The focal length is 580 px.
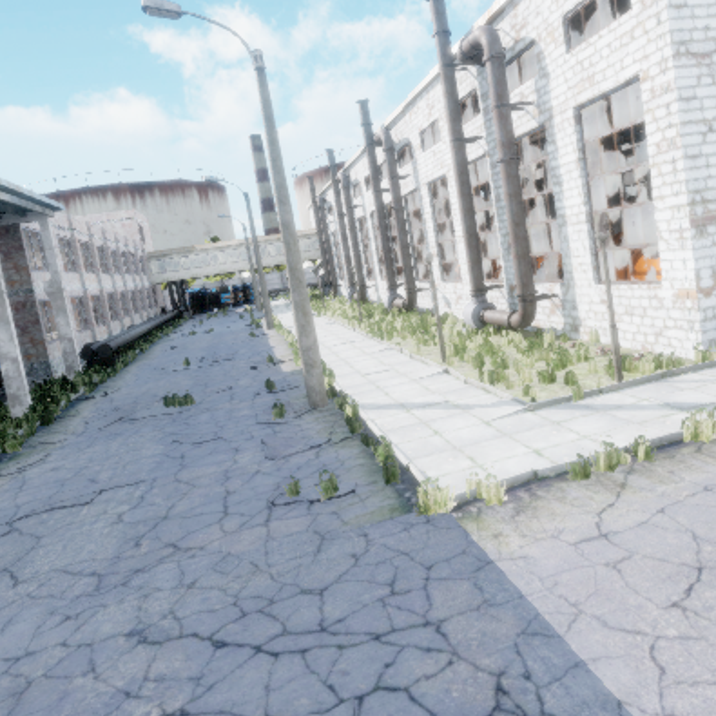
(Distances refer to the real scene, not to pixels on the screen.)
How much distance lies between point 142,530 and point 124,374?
20.5 meters

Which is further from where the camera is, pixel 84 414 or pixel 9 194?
pixel 9 194

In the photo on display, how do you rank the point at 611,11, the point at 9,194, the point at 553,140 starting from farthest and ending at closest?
1. the point at 9,194
2. the point at 611,11
3. the point at 553,140

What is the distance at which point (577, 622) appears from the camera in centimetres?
539

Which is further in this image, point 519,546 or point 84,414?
point 84,414

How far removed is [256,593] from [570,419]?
21.7ft

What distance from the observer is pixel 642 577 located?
5.82 m

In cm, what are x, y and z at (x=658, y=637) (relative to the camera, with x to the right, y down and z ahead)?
(260, 238, 500)

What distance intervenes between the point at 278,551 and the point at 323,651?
227cm

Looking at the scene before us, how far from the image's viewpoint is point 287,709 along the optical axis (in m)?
5.12

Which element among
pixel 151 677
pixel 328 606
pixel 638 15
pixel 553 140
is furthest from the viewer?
pixel 553 140

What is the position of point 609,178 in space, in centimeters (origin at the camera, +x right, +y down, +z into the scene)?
(1893, -1347, 4113)

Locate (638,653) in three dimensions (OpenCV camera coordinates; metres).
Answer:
(2.36, 2.44, 4.87)

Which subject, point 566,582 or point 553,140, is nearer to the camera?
point 566,582

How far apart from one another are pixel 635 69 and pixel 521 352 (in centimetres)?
822

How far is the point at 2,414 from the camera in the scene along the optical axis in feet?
70.9

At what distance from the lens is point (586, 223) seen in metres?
16.3

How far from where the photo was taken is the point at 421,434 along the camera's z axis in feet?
38.0

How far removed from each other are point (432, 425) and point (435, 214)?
1936 centimetres

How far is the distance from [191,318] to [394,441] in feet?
196

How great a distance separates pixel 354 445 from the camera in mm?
11675

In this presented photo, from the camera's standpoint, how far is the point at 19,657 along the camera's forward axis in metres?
6.71

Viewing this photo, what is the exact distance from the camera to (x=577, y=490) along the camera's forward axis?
794cm
